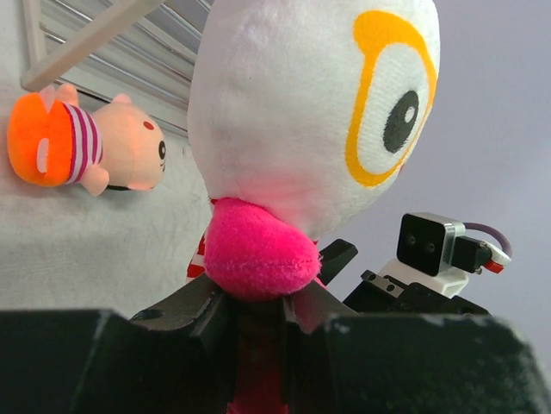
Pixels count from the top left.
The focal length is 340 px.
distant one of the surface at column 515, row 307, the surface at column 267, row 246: surface at column 515, row 307
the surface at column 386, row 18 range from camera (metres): 0.082
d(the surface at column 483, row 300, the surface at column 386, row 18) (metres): 0.704
